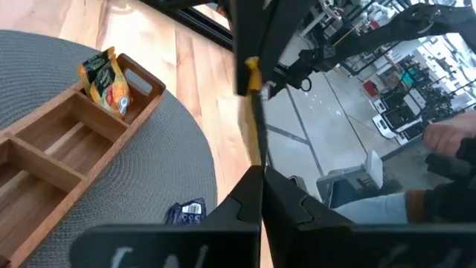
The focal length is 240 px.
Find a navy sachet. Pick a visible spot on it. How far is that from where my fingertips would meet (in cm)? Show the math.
Where the fingertips would meet: at (262, 178), depth ≈ 11.0 cm
Navy sachet: at (186, 214), depth ≈ 29.7 cm
Ahead = object depth - fingertip depth = 29.7 - 11.0 = 18.7 cm
Right of the fingertips ≈ -7.6 cm
Down from the fingertips ≈ 7.8 cm
Distance = sqrt(ahead^2 + right^2 + down^2) = sqrt(18.7^2 + (-7.6)^2 + 7.8^2) = 21.6 cm
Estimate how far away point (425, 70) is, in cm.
393.4
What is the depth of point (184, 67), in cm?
49.4
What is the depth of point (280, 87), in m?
0.814
